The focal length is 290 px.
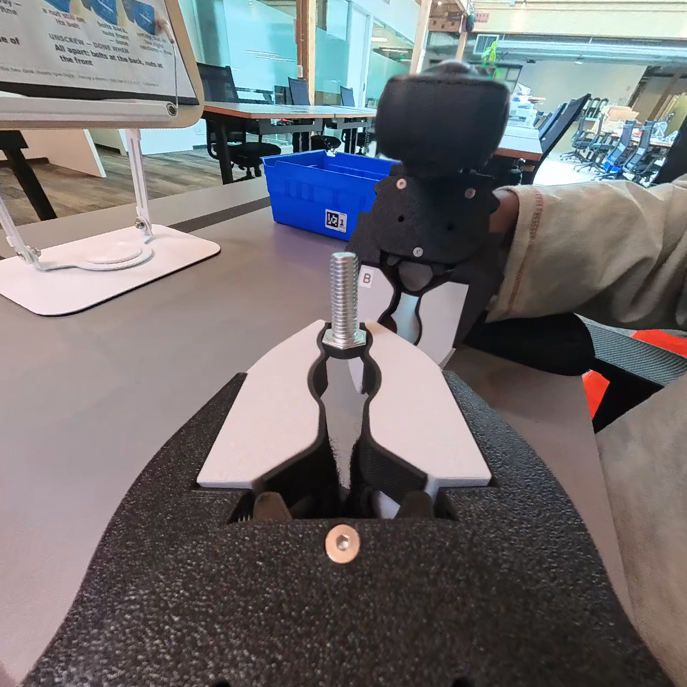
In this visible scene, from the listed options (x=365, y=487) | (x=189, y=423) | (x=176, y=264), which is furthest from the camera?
(x=176, y=264)

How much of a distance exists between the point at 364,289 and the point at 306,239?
337 millimetres

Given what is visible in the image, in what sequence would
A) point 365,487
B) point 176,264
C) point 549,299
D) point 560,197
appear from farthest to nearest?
1. point 176,264
2. point 549,299
3. point 560,197
4. point 365,487

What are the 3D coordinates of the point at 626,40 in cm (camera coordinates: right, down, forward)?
(455.7, -488.0, 463.8)

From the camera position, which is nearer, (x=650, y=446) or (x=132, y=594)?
(x=132, y=594)

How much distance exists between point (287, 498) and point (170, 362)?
0.224 metres

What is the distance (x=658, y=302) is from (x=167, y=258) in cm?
54.2

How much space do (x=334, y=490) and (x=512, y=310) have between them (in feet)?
0.732

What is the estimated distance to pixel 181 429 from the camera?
0.076 m

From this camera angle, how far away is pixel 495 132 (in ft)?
0.310

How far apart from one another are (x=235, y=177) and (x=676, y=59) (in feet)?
23.363

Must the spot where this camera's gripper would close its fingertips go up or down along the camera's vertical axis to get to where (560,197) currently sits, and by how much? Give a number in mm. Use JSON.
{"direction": "up", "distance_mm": 108}

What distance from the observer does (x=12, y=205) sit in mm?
2299

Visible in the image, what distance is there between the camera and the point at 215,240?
45.5 cm

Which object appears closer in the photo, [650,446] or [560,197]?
[650,446]

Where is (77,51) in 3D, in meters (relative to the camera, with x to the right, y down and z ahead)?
(-0.243, -0.266, 0.263)

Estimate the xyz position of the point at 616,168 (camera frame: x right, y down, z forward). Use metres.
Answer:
(4.599, -2.952, 4.859)

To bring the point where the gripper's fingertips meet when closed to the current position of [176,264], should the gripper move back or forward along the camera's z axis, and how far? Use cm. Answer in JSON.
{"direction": "forward", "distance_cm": 23.2}

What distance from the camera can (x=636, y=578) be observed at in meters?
0.157

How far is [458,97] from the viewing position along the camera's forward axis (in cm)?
9.0

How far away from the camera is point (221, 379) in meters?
0.239

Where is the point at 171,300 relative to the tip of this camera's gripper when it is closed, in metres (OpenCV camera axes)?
(-0.190, -0.039, 0.174)

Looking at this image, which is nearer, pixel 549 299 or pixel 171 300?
pixel 549 299

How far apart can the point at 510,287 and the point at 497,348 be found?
0.219 ft

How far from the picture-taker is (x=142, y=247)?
1.294ft

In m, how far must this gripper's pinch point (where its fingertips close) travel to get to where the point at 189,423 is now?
0.084

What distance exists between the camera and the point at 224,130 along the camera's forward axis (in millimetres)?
2201
